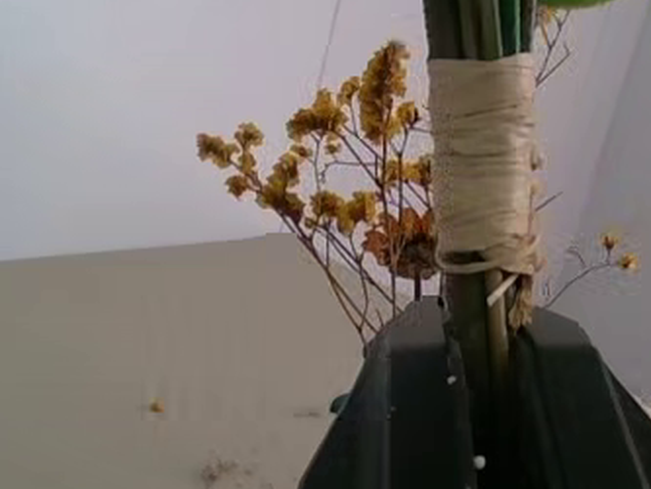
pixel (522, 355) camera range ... 7.9 cm
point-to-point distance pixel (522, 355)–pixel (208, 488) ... 39.6 cm
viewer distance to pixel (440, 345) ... 8.1 cm
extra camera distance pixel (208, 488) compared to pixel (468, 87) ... 36.1 cm
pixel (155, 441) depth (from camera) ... 47.9 cm
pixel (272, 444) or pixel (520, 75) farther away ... pixel (272, 444)
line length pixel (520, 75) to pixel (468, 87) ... 0.6 cm
